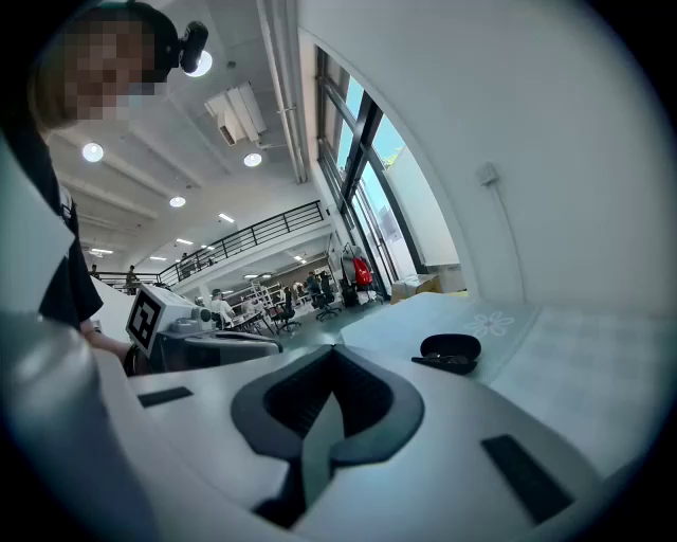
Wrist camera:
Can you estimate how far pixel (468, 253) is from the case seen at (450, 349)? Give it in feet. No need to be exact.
2

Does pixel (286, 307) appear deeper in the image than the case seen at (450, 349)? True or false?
True

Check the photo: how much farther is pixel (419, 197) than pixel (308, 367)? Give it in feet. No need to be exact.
5

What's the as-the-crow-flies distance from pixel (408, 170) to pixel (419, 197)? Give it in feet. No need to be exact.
1

